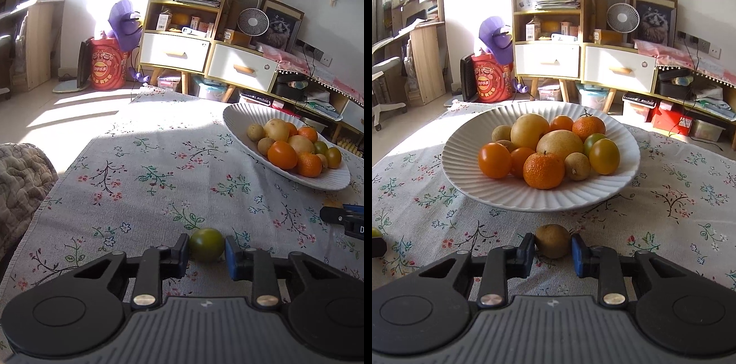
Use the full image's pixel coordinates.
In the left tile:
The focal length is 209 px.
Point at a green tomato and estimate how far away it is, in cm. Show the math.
Location: (206, 244)
Edges: (207, 227), (207, 263)
Size in the image = 263 - 227 = 36 px
Real size ≈ 2.5 cm
Distance from the camera = focal length * real size / size in the image = 209 * 2.5 / 36 = 14.5 cm
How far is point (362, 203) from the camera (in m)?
0.274
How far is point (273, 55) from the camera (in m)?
0.907
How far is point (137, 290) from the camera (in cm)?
6.5
